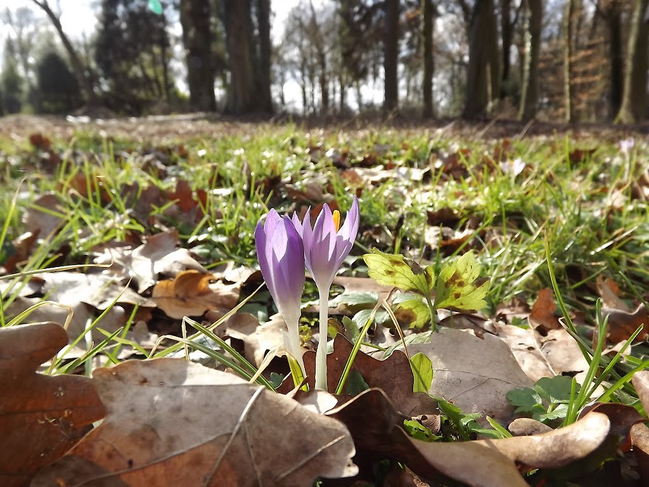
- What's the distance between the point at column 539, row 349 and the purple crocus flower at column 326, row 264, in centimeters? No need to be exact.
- About 19 centimeters.
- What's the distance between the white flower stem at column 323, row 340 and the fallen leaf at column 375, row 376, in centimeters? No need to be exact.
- About 4 centimeters.
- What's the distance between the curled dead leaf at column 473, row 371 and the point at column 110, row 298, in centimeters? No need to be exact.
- About 29 centimeters.
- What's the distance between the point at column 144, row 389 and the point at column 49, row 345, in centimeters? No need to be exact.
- About 5 centimeters.
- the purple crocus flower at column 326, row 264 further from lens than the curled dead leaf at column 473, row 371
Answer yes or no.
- No.
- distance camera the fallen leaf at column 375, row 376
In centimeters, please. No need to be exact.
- About 31 centimeters.
